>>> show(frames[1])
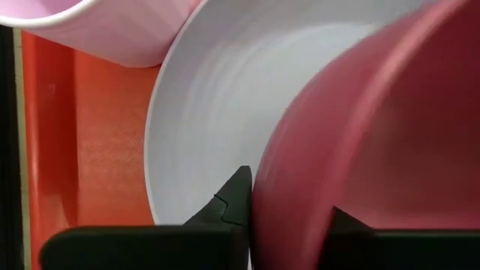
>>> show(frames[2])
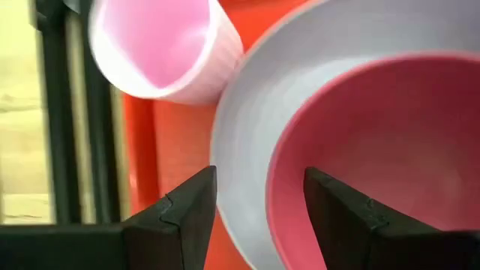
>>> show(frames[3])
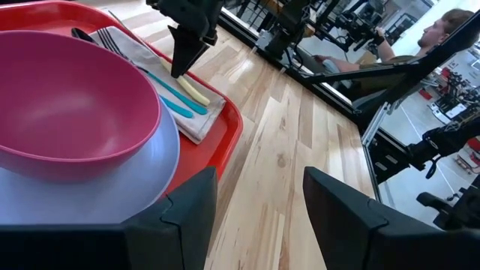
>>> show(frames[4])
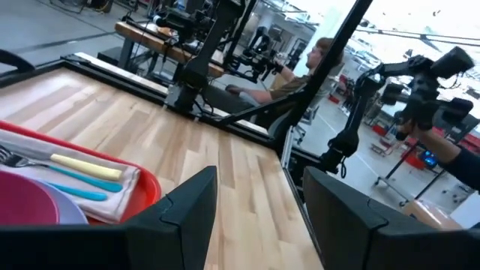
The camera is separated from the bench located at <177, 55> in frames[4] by 63 inches.
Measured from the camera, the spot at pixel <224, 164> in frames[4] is 25 inches away.
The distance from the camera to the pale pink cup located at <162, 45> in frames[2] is 9 inches.
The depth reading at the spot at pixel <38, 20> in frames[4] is 126 inches.
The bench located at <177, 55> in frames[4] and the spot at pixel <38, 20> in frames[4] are 117 inches apart.
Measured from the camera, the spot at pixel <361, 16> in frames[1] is 6 inches away.
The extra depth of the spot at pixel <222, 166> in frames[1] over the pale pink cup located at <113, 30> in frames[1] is 3 inches.
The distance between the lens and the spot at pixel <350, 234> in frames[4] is 3 inches.
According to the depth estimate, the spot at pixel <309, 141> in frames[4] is 121 inches from the camera.
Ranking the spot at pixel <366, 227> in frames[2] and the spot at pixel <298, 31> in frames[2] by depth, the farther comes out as the spot at pixel <298, 31> in frames[2].
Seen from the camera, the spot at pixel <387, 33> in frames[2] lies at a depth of 7 inches.
